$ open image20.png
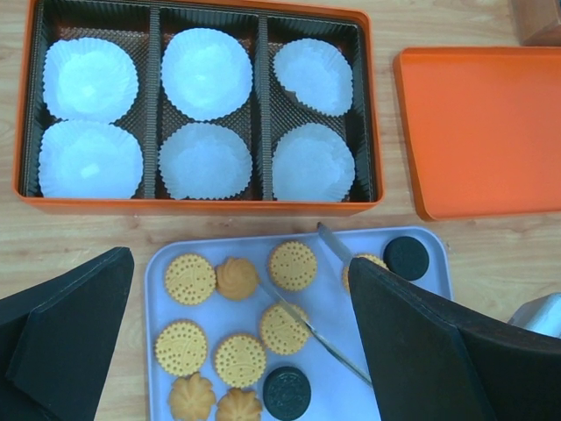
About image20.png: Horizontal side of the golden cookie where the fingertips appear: right
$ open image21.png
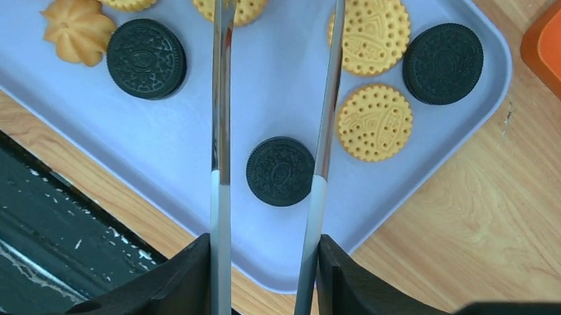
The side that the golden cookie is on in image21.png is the right.
